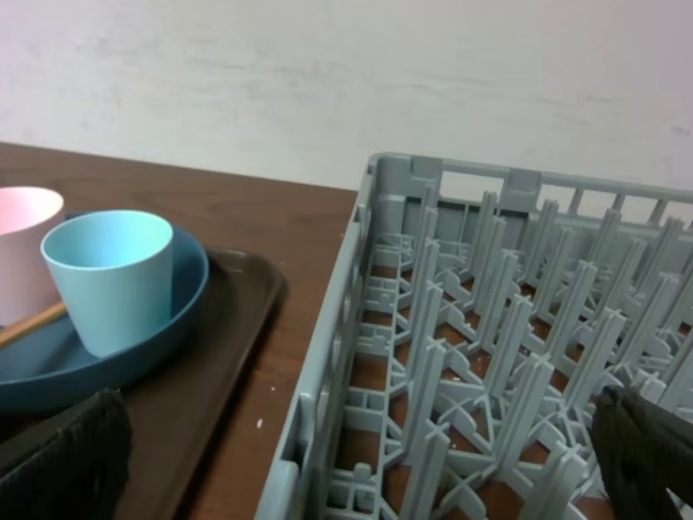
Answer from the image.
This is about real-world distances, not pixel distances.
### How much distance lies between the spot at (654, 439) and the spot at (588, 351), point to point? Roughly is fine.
Measured in 3D, the distance from the spot at (654, 439) to the spot at (588, 351) is 0.23 metres.

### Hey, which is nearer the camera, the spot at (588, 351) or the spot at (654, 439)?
Of the spot at (588, 351) and the spot at (654, 439), the shallower in depth is the spot at (654, 439).

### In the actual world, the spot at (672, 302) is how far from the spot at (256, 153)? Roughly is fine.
The distance separating the spot at (672, 302) and the spot at (256, 153) is roughly 0.49 metres.

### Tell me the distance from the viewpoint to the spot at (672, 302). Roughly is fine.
In camera coordinates, the spot at (672, 302) has a depth of 0.39 metres.

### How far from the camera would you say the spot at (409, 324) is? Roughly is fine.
The camera is separated from the spot at (409, 324) by 0.37 metres.

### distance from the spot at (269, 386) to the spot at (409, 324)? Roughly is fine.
The spot at (409, 324) lies at a distance from the spot at (269, 386) of about 0.12 metres.

